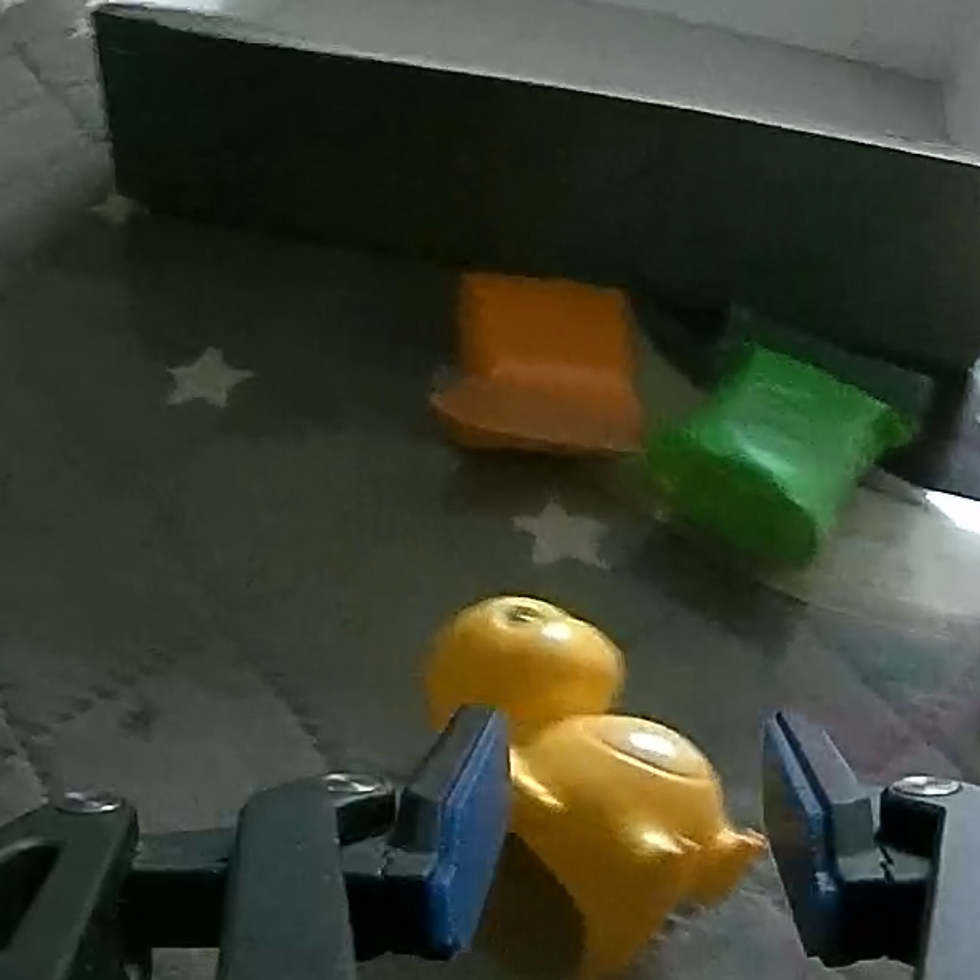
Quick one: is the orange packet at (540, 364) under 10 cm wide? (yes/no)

yes

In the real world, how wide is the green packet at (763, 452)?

4.0 cm

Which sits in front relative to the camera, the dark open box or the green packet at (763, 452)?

the green packet

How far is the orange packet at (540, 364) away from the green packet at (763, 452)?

6.0 cm

